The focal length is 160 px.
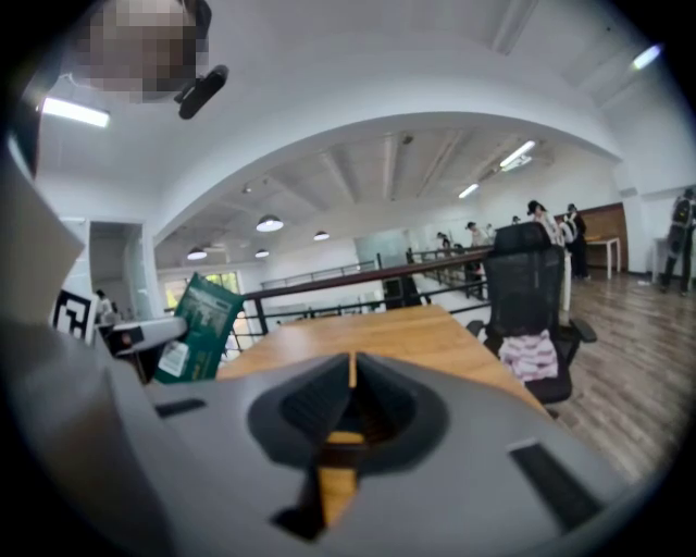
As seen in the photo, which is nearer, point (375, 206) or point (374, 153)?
point (374, 153)

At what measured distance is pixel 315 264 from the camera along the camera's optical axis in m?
6.705

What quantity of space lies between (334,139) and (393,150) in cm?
291.7

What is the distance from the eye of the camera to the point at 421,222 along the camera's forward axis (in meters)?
5.933

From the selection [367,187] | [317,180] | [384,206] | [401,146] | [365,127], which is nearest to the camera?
[365,127]

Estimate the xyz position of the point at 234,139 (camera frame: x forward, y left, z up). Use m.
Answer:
(1.193, 1.230, 1.400)

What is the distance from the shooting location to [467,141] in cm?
272.9

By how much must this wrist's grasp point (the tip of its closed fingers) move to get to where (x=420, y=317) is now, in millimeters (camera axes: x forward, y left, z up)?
(653, -341, -159)

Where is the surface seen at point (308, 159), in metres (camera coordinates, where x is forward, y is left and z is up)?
(3.304, 1.032, 2.683)

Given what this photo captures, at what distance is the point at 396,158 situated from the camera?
363.7 centimetres

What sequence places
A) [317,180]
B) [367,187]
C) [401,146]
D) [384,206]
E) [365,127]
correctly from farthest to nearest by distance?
[384,206] → [367,187] → [317,180] → [401,146] → [365,127]

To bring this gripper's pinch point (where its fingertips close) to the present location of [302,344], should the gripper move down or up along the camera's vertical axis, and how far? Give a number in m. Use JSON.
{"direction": "down", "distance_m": 0.271}

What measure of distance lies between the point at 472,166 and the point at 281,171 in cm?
545.1

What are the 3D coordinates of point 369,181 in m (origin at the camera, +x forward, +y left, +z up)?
(4.805, -0.534, 2.969)

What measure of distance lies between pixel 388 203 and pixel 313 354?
6.505m

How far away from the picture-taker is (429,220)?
586.0 cm

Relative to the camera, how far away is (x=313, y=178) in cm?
419.2

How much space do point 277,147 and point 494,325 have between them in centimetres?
207.6

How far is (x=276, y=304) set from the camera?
669.6cm

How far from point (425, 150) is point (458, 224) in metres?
3.465

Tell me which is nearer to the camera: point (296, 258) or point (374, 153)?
point (374, 153)

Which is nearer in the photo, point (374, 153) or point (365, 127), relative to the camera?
point (365, 127)

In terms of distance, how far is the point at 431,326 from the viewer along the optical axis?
63.7 cm

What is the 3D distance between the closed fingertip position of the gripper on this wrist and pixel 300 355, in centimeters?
60.5

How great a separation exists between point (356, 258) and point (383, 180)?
3046 mm

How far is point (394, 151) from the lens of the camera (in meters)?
3.250

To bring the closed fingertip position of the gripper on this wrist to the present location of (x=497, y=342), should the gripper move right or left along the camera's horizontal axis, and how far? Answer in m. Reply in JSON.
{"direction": "right", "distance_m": 0.877}
